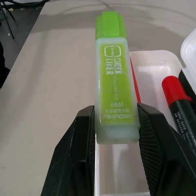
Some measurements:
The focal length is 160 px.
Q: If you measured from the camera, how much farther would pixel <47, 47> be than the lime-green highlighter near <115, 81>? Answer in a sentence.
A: The extra depth of pixel <47, 47> over the lime-green highlighter near <115, 81> is 5.5 in.
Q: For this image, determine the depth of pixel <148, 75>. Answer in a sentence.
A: The depth of pixel <148, 75> is 7.1 in.
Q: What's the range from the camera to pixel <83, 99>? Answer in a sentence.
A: Measured from the camera, pixel <83, 99> is 6.8 in away.
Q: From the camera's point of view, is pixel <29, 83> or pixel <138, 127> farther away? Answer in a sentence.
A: Comparing pixel <138, 127> with pixel <29, 83>, the object at greater depth is pixel <29, 83>.
